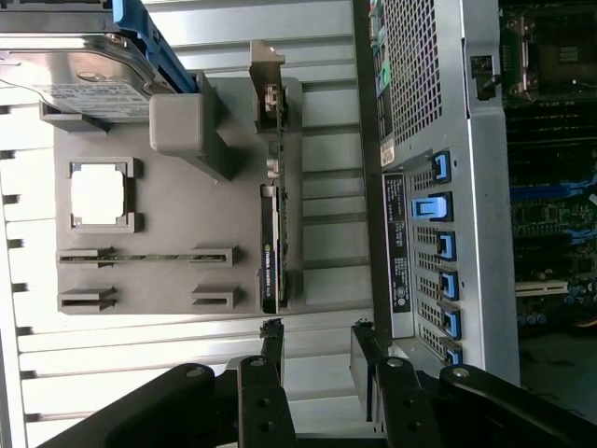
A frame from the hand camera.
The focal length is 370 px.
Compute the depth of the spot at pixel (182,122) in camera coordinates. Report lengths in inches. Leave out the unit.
7.2
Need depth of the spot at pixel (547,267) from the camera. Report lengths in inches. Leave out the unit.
12.4
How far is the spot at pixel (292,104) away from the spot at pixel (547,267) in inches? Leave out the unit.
10.4
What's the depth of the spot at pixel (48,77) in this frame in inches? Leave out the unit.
8.4
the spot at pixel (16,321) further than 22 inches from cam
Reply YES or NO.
NO
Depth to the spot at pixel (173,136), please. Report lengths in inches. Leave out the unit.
7.2
